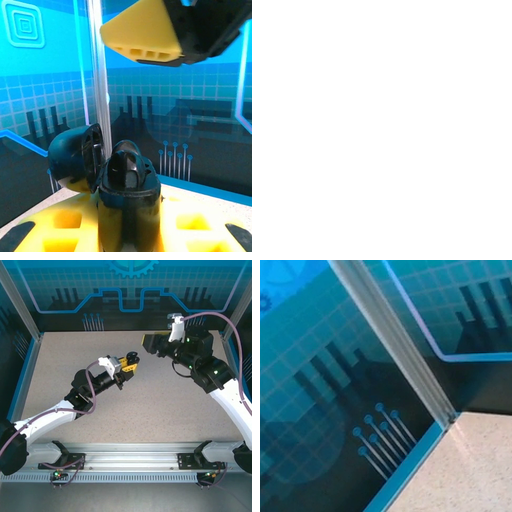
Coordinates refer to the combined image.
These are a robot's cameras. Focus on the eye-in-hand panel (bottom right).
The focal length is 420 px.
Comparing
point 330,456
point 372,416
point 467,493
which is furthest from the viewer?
point 372,416

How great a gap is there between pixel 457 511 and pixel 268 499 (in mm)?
339

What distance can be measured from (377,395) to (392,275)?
9.77 inches

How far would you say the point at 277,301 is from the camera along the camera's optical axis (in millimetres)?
785

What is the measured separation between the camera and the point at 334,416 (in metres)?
0.851

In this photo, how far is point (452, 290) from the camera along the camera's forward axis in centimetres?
73.2

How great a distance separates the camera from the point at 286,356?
0.794 m

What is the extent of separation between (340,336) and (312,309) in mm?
72

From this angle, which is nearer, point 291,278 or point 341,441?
point 291,278

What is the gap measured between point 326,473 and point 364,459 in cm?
8.9

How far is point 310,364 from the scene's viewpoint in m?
0.820

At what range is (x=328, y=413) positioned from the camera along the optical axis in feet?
2.760

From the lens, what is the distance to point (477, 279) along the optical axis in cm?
67.8

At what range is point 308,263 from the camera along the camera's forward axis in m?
0.816

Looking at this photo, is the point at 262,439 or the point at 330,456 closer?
the point at 262,439

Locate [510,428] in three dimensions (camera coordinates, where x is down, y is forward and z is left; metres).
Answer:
(0.086, 0.810, -0.250)

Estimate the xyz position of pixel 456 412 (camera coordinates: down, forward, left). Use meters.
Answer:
(0.062, 0.983, -0.168)
